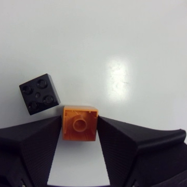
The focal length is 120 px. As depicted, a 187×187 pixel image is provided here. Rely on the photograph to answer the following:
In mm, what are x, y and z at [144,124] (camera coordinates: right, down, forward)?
(68, 42, 144)

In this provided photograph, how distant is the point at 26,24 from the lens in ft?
0.37

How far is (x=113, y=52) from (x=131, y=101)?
2.44 inches

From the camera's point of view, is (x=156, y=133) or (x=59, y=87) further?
(x=59, y=87)

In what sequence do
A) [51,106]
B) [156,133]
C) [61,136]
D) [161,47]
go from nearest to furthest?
[156,133], [51,106], [61,136], [161,47]

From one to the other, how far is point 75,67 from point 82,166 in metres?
0.12

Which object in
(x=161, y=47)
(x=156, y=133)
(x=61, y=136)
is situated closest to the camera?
(x=156, y=133)

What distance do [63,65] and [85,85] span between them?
3.3 cm

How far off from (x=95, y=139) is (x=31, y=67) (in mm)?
110

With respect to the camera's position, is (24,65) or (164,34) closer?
(24,65)

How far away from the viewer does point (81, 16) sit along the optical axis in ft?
0.41

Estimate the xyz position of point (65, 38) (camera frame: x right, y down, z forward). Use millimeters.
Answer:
(-31, -63, 122)

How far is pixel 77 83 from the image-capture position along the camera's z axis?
0.415 ft

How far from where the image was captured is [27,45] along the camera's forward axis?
0.11 meters

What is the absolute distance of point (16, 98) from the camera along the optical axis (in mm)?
114

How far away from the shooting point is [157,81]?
5.74 inches

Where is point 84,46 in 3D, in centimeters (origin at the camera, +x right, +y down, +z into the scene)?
(-1.0, -5.3, 12.6)

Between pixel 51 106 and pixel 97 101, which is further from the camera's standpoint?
pixel 97 101

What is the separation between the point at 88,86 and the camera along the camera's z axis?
0.422 ft

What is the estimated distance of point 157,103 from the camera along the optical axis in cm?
14.7

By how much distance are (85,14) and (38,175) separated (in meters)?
0.17

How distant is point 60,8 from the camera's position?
0.12 m

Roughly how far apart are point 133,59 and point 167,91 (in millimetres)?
73
